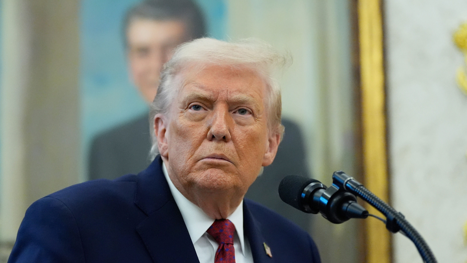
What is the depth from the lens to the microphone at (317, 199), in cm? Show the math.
Edges: (279, 184), (367, 217)
Physical size across the line of sight ≈ 12.6 cm
Size in the image = sqrt((367 - 279)^2 + (217 - 184)^2) = 94 px
Focal length ≈ 1940 px
Depth = focal length * physical size / size in the image = 1940 * 12.6 / 94 = 260.0 cm
